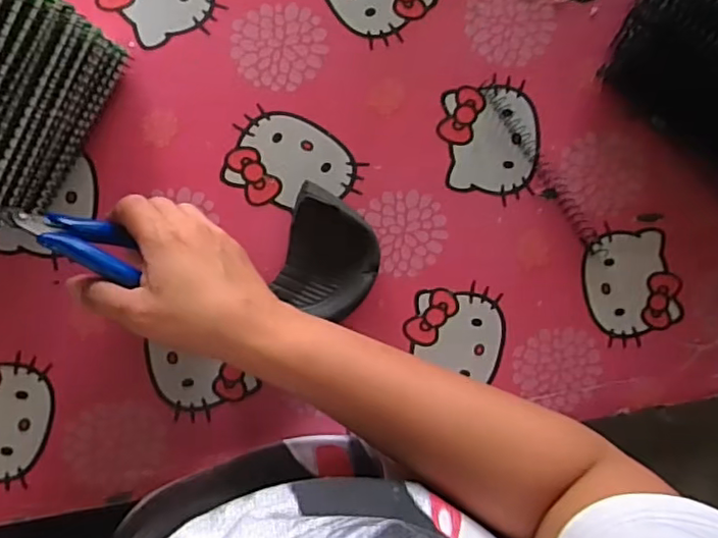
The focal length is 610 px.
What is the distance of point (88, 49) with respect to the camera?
1.178ft

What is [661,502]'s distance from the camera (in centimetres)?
29.4

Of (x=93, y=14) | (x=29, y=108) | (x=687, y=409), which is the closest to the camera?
(x=29, y=108)

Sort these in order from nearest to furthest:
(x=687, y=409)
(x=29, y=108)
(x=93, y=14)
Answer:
(x=29, y=108), (x=93, y=14), (x=687, y=409)

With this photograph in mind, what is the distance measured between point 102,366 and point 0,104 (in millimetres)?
190

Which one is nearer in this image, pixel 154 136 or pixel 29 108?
pixel 29 108

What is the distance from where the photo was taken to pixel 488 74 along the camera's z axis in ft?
1.471

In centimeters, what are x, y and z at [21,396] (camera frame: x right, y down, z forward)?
(-22.9, 8.7, 41.7)

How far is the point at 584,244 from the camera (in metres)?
0.458

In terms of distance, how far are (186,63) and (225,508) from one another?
0.293 meters

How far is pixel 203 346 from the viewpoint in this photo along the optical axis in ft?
1.106

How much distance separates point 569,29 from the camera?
452mm

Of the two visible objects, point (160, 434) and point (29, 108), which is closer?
point (29, 108)

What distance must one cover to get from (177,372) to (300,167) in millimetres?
167

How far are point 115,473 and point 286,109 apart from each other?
28.0 cm

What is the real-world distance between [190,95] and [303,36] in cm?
9.1

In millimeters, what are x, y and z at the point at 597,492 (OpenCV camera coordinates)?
(126, 118, 330)

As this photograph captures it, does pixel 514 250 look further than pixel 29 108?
Yes

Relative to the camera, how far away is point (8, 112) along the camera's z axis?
316 millimetres

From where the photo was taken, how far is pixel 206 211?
428mm

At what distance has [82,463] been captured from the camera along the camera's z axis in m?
0.422

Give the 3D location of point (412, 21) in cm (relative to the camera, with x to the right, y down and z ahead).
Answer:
(3.9, -18.0, 44.1)

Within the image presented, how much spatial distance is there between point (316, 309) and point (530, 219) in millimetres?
171
